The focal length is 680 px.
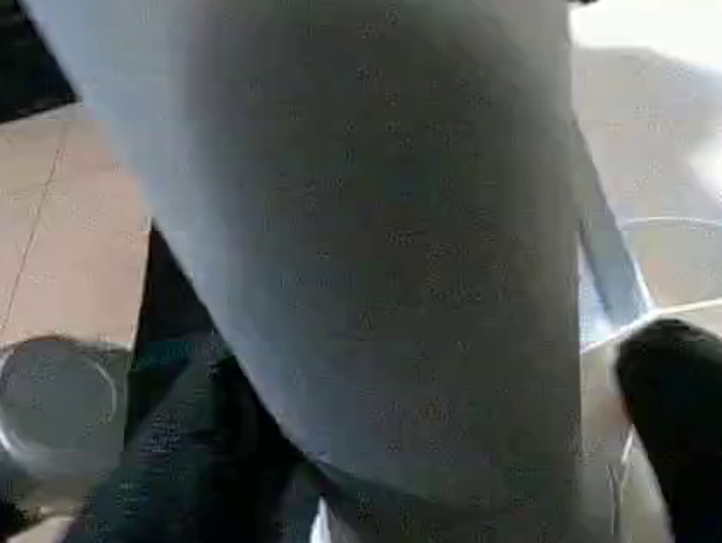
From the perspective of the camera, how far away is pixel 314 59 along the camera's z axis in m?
0.050

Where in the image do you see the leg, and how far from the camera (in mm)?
(362,185), 57 mm

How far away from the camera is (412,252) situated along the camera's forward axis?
2.40 inches

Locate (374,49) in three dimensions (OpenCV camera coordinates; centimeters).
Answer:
(0.1, -1.6, 5.0)

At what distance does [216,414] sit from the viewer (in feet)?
0.260

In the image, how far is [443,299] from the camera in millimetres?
65

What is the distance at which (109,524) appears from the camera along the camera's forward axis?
68 mm

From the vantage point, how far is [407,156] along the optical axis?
55 millimetres

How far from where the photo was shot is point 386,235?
0.196 ft

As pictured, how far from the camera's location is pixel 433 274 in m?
0.063

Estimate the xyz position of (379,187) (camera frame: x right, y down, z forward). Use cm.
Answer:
(0.2, -0.7, 5.7)
